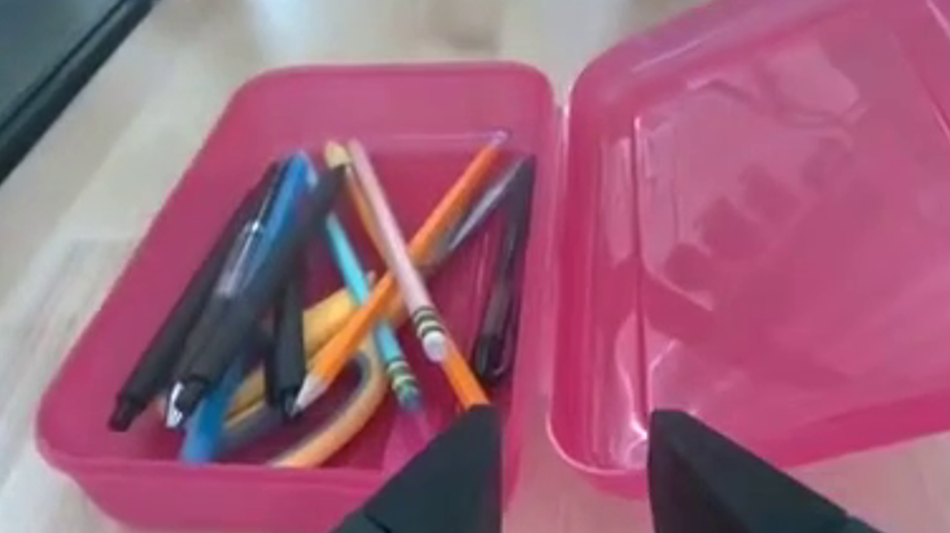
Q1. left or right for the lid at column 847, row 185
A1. right

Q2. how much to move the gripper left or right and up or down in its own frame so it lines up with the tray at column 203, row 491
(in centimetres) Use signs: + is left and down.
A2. [8.9, 6.1]

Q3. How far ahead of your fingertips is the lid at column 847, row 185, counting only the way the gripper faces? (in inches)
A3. 5.8

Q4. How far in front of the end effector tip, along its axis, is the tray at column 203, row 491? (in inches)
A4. 3.5

